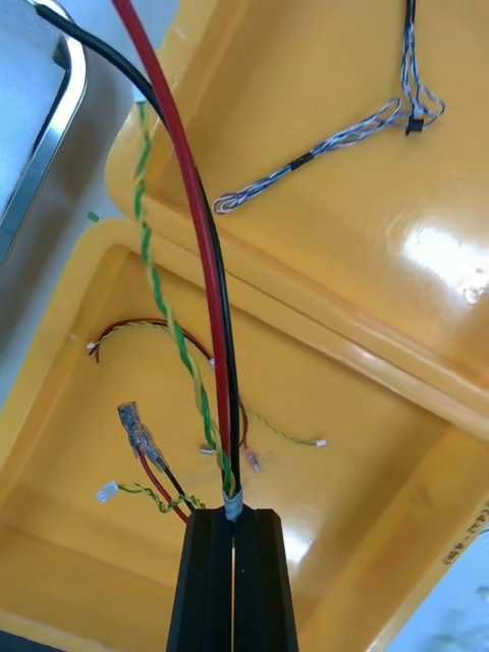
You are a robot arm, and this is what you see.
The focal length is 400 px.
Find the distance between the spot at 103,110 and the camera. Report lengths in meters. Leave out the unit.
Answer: 0.268
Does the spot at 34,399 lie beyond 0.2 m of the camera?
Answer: yep
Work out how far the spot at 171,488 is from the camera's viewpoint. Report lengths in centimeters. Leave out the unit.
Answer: 33.9
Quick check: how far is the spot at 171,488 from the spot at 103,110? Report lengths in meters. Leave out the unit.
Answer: 0.294
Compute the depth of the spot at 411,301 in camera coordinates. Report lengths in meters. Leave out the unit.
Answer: 0.313
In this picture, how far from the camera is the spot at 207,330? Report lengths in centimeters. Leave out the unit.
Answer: 30.6
